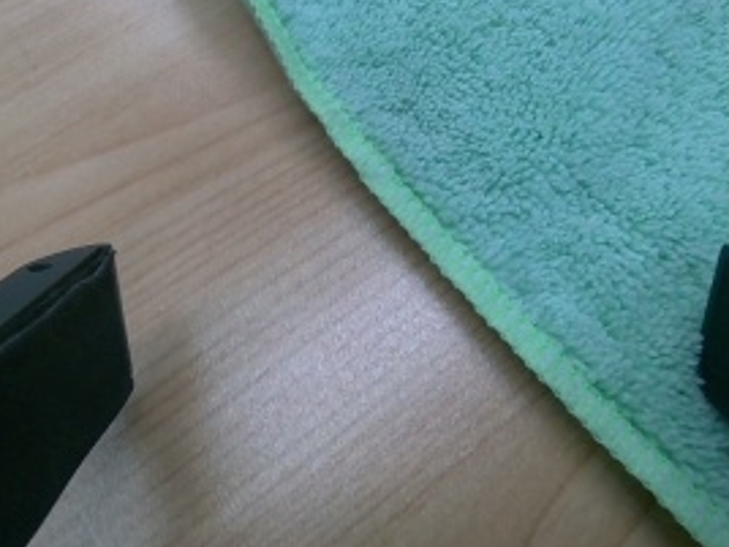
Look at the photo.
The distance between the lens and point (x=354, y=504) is 9.2 cm.
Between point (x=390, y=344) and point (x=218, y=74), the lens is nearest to point (x=390, y=344).
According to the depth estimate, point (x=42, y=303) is 7.0 cm from the camera.
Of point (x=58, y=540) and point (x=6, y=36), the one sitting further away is point (x=6, y=36).
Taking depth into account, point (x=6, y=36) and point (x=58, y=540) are 10.9 cm apart.
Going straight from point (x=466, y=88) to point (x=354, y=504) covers 7.4 cm.
